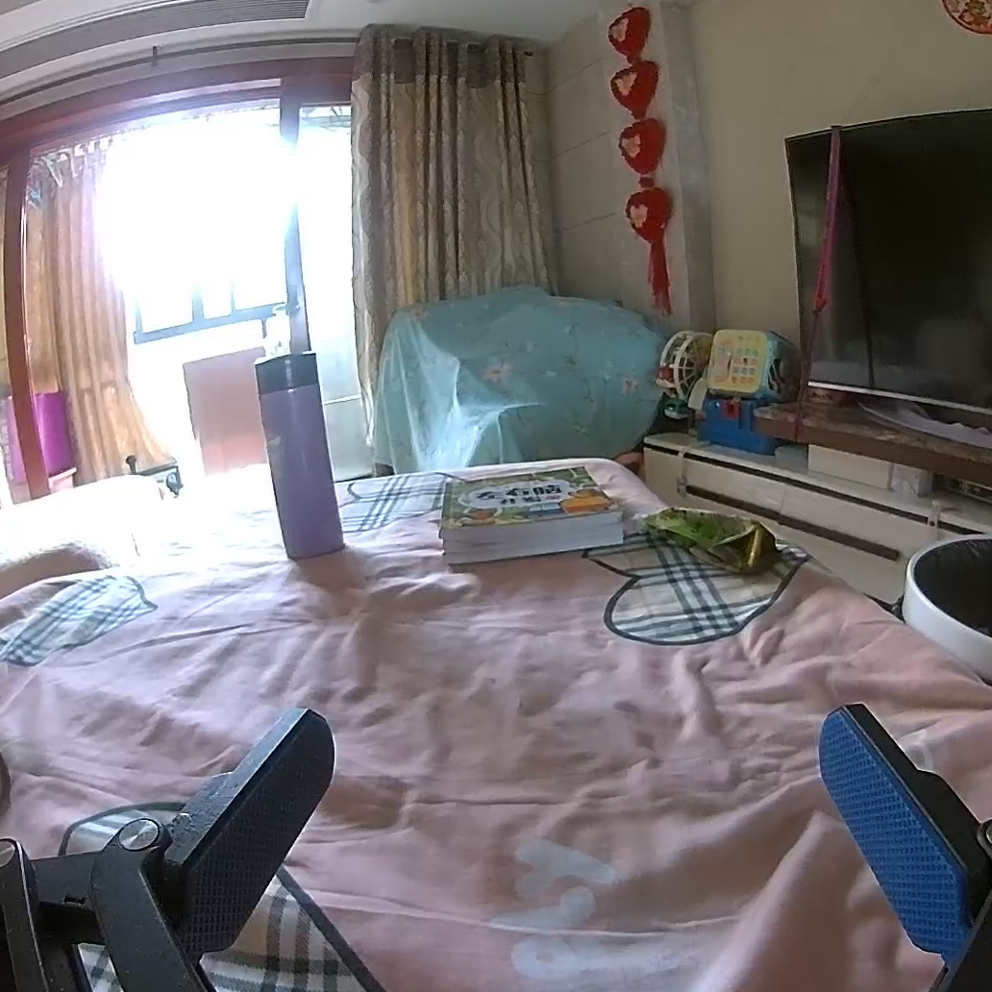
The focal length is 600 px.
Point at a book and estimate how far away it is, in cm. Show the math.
Location: (548, 509)
Opposite edges: (440, 523), (617, 504)
Span in the image = sqrt((617 - 440)^2 + (523 - 504)^2) = 178 px
Physical span: about 15.6 cm
Depth = focal length * physical span / span in the image = 600 * 15.6 / 178 = 52.6 cm
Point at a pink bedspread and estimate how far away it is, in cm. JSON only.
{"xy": [575, 908], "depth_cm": 18.0}
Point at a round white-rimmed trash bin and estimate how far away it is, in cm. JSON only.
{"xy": [970, 591], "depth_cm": 39.7}
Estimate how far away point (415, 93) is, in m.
1.987
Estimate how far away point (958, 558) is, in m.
0.395
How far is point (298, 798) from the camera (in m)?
0.087
